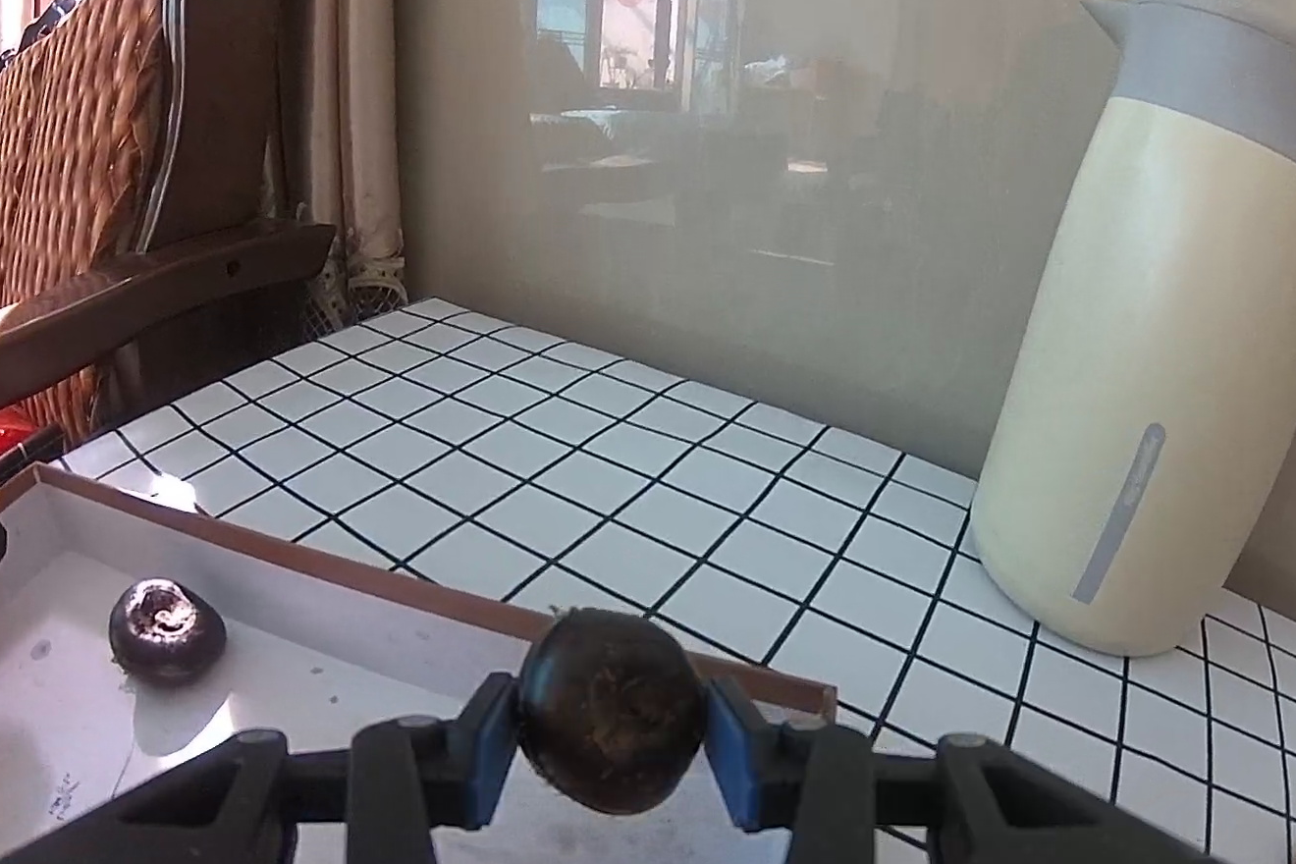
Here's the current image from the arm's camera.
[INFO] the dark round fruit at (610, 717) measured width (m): 0.04
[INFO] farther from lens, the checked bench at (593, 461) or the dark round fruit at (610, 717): checked bench
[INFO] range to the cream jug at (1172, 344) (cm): 19
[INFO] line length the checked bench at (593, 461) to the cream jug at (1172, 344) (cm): 26
